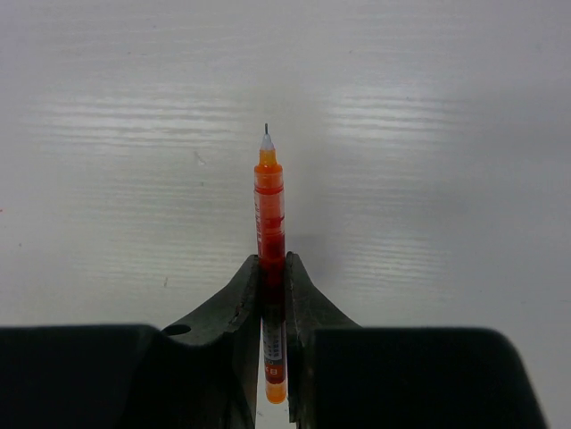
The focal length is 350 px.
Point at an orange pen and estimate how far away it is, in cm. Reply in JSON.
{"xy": [268, 172], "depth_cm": 11.5}
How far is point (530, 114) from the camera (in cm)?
15.8
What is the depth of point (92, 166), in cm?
16.8
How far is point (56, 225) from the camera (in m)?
0.175
